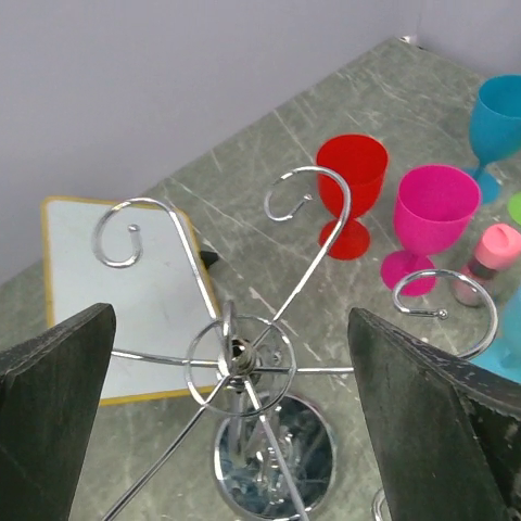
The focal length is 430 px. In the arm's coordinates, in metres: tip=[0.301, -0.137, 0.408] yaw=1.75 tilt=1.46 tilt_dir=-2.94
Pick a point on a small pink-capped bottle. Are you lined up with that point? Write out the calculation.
Small pink-capped bottle: pixel (499, 249)
Going straight down, the gripper lands at: (291, 471)
Offset right in the image ≈ 0.238 m
Offset up in the image ≈ 0.198 m
Image right, in the arm's axes = (cos(yaw), sin(yaw)) = (cos(1.75), sin(1.75)) = (-0.178, 0.984)
Image up, in the arm's axes = (-sin(yaw), cos(yaw)) = (-0.984, -0.178)
Move = offset right × image right + offset up × image up = 0.238 × (-0.178, 0.984) + 0.198 × (-0.984, -0.178) = (-0.237, 0.199) m
Goal = tip + move = (0.301, -0.137) + (-0.237, 0.199) = (0.064, 0.062) m
Length of the move = √((-0.237)² + 0.199²) = 0.309 m
Lined up (within 0.02 m)? 0.309 ≥ 0.02, so no
